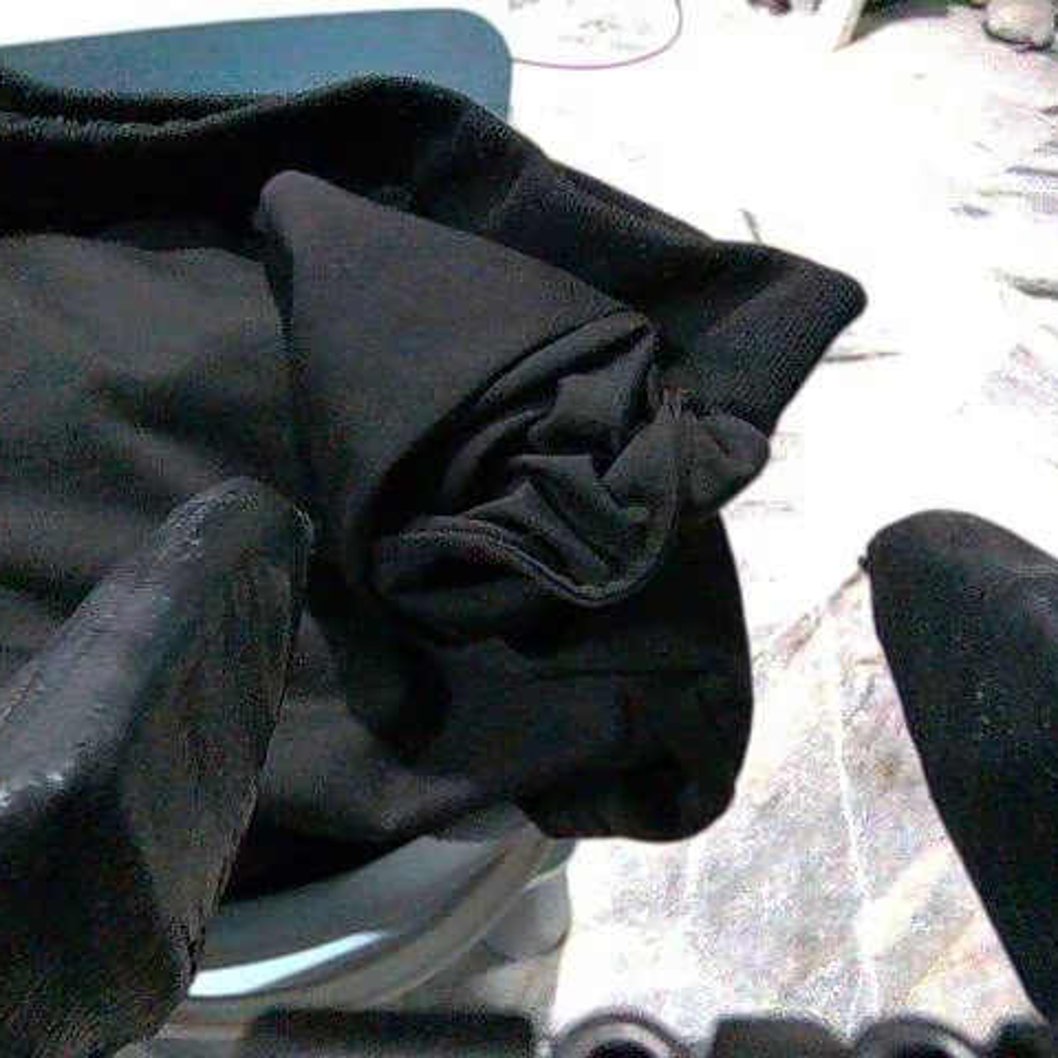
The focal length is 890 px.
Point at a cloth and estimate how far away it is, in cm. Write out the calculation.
Location: (98, 307)
Opposite edges: (326, 837), (341, 87)
Span in pixels = √((341 − 326)² + (837 − 87)²) = 750 px
Physical span ≈ 18.6 cm
Distance from the camera = focal length × physical span ÷ span in pixels = 890 × 18.6 ÷ 750 = 22.1 cm
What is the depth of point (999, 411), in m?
1.109
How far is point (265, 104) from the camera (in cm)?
22.9
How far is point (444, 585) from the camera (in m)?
0.191
